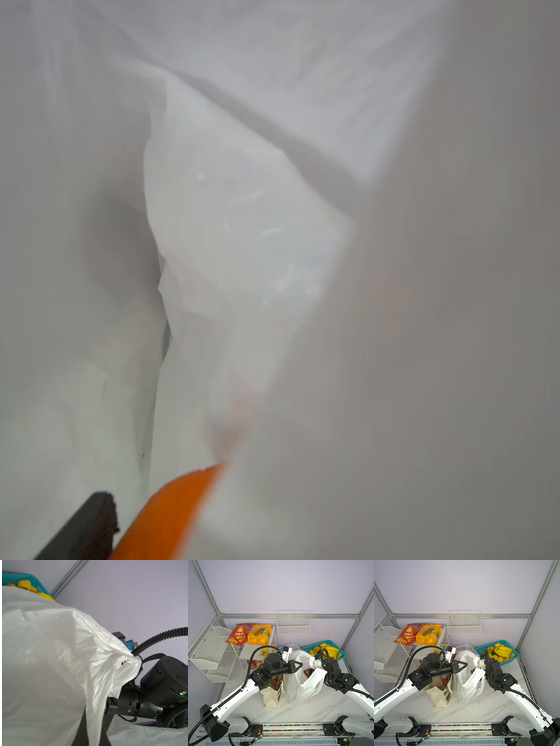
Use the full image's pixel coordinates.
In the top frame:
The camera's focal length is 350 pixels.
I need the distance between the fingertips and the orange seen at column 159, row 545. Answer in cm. 4.1
